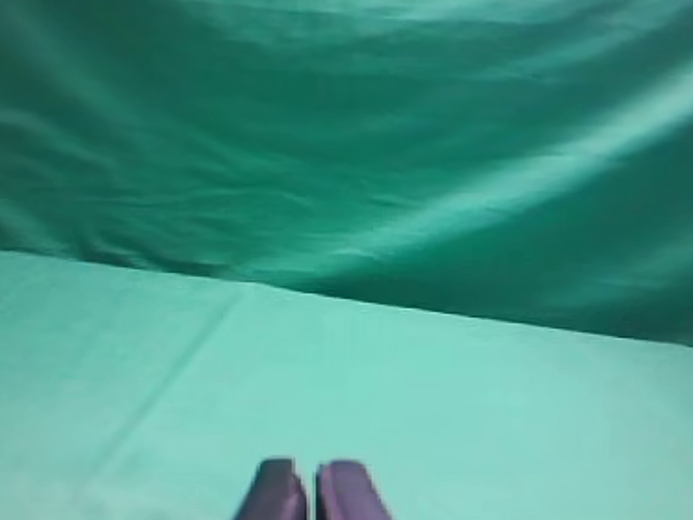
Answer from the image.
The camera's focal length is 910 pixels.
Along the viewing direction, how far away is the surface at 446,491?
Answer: I'd say 0.589m.
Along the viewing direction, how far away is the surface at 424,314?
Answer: I'd say 0.800m.
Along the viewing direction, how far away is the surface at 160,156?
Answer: I'd say 0.866m.
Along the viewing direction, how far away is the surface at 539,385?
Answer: I'd say 0.695m.
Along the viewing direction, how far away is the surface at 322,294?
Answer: I'd say 0.869m.
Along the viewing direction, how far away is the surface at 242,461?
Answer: I'd say 0.620m.
